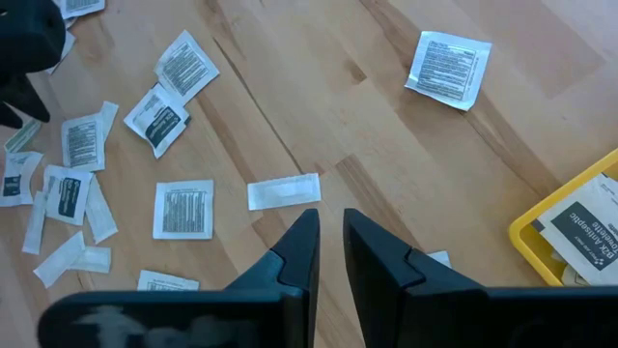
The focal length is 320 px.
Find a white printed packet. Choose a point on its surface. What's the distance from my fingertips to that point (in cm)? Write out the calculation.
Where the fingertips would meet: at (338, 225), depth ≈ 10.9 cm
White printed packet: at (451, 57), depth ≈ 23.6 cm
Ahead = object depth - fingertip depth = 23.6 - 10.9 = 12.7 cm
Right of the fingertips ≈ 9.8 cm
Down from the fingertips ≈ -10.5 cm
Straight-line distance = sqrt(ahead^2 + right^2 + down^2) = sqrt(12.7^2 + 9.8^2 + (-10.5)^2) = 19.2 cm
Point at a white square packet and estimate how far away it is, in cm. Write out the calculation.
Position in the image: (22, 160)
Edge pixels: (15, 205), (24, 151)
Size in pixels = sqrt((24 - 15)^2 + (205 - 151)^2) = 55 px
Actual size ≈ 5.5 cm
Distance from the camera = focal length * actual size / size in pixels = 320 * 5.5 / 55 = 32.0 cm
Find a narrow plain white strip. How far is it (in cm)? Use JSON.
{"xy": [50, 270], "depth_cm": 29.7}
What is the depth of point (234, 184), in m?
0.266
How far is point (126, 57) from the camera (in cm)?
31.4
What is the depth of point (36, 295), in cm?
29.7
